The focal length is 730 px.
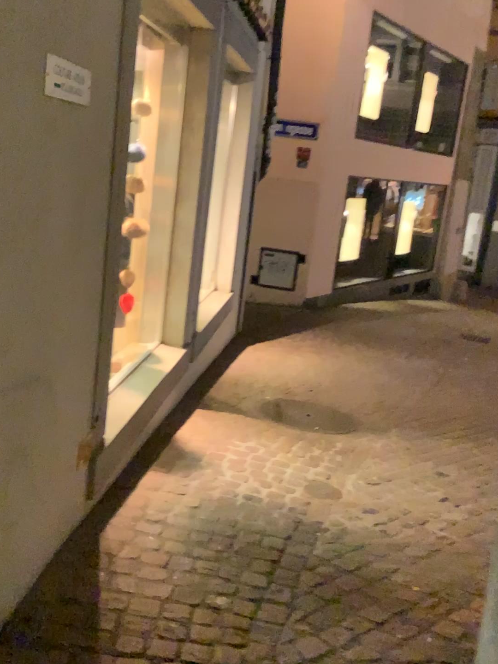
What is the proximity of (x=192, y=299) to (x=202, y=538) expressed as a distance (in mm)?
2007

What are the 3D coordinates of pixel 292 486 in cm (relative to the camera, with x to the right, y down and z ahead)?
(21, 75, 358)

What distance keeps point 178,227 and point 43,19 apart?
272cm

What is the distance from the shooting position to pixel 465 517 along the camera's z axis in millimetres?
3319

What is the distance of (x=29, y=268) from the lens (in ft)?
6.36

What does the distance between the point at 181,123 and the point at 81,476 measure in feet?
7.67

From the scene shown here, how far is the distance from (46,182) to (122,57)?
0.75 m

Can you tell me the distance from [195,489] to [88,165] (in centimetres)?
164

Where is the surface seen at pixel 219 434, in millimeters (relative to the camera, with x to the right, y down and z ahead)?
(-165, 579, 4165)

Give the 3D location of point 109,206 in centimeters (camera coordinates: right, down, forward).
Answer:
(-50, -45, 261)

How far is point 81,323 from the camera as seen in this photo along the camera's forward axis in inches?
98.4

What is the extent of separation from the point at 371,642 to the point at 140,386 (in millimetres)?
1890

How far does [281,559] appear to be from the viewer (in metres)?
2.84

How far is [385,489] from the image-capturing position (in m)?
3.64

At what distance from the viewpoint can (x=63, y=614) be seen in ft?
7.48

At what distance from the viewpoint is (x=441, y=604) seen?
255 cm

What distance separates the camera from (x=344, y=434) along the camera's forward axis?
4.50 meters

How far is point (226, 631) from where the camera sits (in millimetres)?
2326
